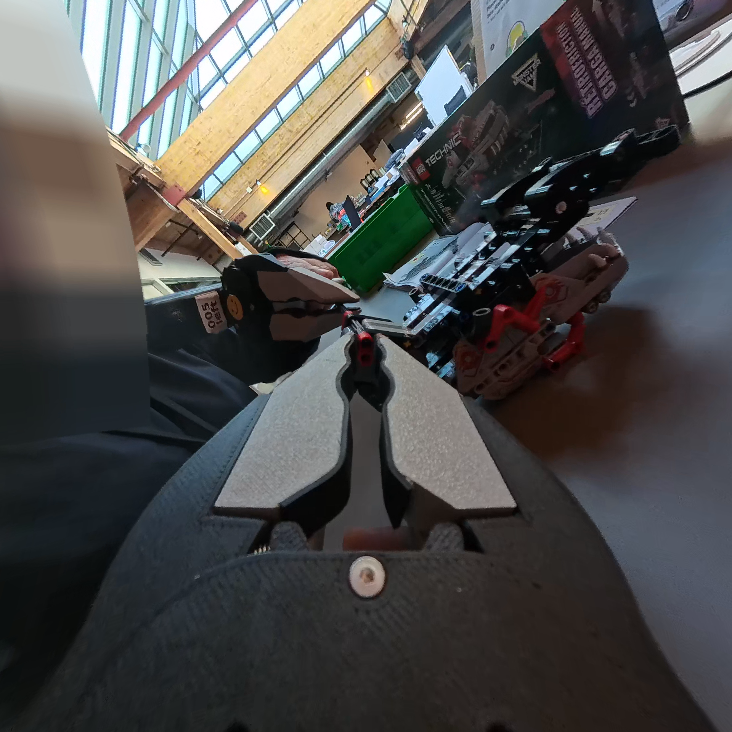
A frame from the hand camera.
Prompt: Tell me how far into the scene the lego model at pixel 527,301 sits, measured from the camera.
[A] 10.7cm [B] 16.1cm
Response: [B]

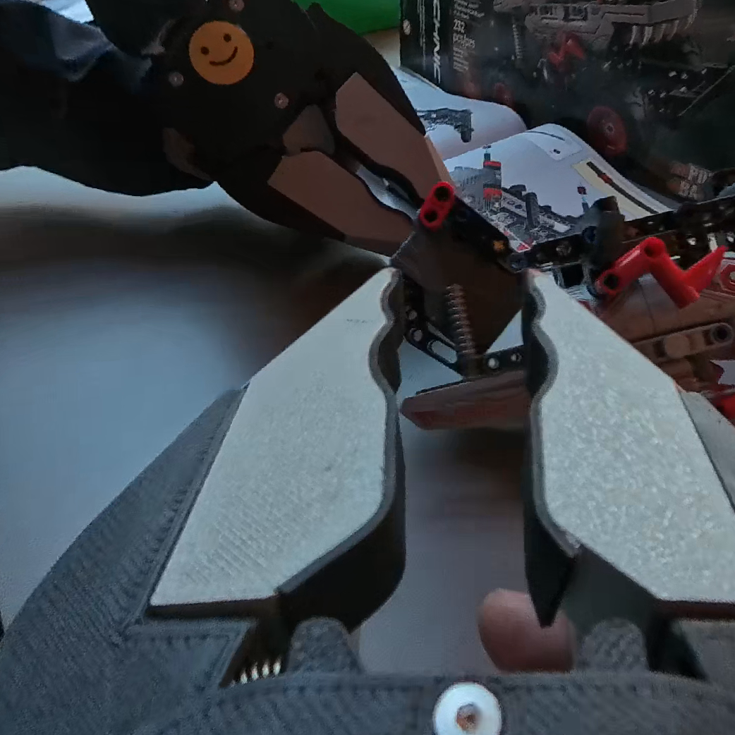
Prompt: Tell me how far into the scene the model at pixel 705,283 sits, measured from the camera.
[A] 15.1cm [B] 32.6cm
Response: [A]

